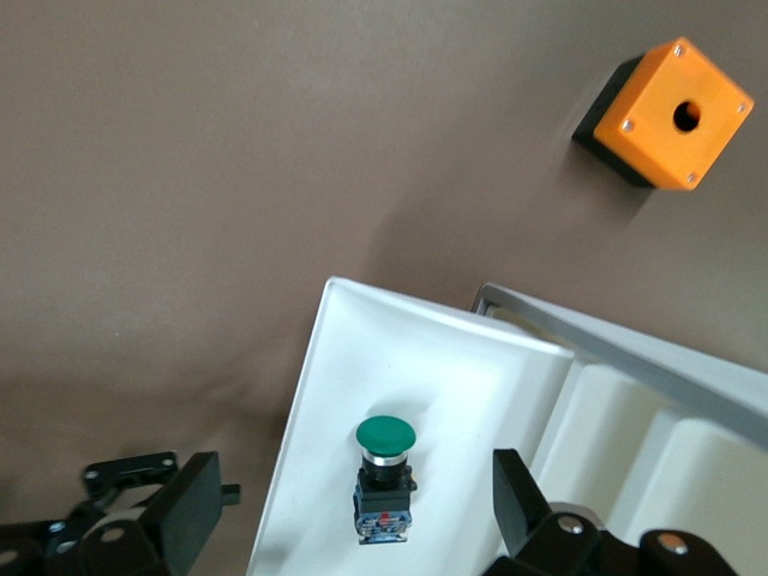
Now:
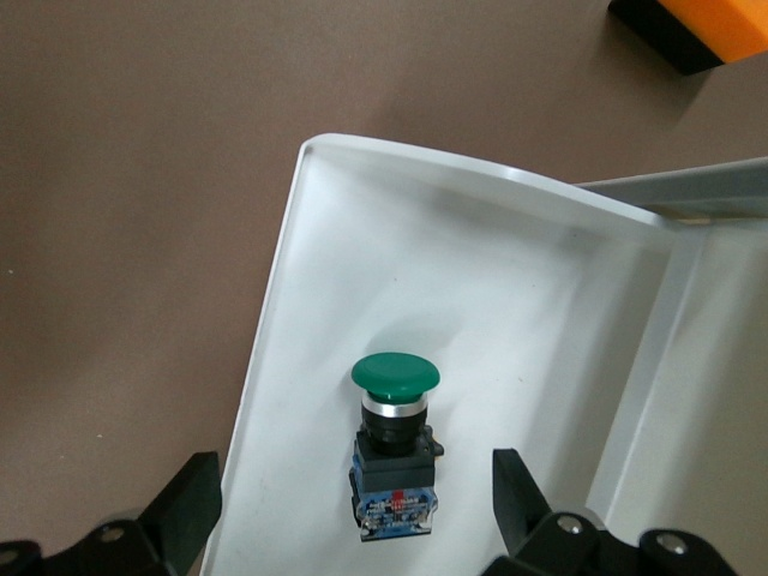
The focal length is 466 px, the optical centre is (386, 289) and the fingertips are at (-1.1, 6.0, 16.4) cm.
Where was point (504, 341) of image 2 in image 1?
[466, 409]
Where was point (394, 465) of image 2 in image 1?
[382, 495]
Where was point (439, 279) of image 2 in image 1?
[420, 366]
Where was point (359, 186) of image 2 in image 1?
[366, 306]
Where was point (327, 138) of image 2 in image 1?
[344, 282]
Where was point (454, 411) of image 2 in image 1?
[428, 456]
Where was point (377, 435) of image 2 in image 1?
[371, 476]
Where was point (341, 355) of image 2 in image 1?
[350, 417]
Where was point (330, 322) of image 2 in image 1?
[343, 394]
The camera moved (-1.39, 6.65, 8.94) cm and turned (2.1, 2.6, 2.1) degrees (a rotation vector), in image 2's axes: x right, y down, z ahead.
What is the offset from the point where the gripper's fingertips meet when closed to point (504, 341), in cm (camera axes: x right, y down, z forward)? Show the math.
Same point in image 1: (466, 409)
Lens distortion: small
Corrected for the turn = (466, 409) rotated by (-2.1, -2.6, -2.1) degrees = (450, 424)
Disparity in y = 424 - 341 = 83 px
Pixels from centre = 424 - 289 = 135 px
Depth = (focal length × move down - pixels from centre × move ahead) / disparity = (466 × 6.65 - 135 × 8.94) / 83 = (3098.9 - 1206.9) / 83 = 1892 / 83 = 22.8 cm
Right of the camera = (x - centre x) × depth / focal length = (504 - 386) × 22.8 / 466 = 5.8 cm
Down from the camera = (y - centre y) × depth / focal length = (341 - 289) × 22.8 / 466 = 2.5 cm
From the fingertips = (right, down, depth) - fingertips = (5.8, 2.5, 22.8) - (-1.1, 6.0, 16.4) = (6.9, -3.5, 6.4) cm
Between the fingers? no
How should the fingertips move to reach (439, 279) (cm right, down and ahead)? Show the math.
Same point in image 1: (420, 366)
Lens distortion: small
Corrected for the turn = (420, 366) rotated by (-2.1, -2.6, -2.1) degrees = (402, 383)
Disparity in y = 383 - 279 = 104 px
Pixels from centre = 383 - 289 = 94 px
Depth = (focal length × move down - pixels from centre × move ahead) / disparity = (466 × 6.65 - 94 × 8.94) / 104 = (3098.9 - 840.36) / 104 = 2258.54 / 104 = 21.7 cm
Right of the camera = (x - centre x) × depth / focal length = (439 - 386) × 21.7 / 466 = 2.5 cm
Down from the camera = (y - centre y) × depth / focal length = (279 - 289) × 21.7 / 466 = -0.5 cm
From the fingertips = (right, down, depth) - fingertips = (2.5, -0.5, 21.7) - (-1.1, 6.0, 16.4) = (3.6, -6.5, 5.3) cm
Between the fingers? no
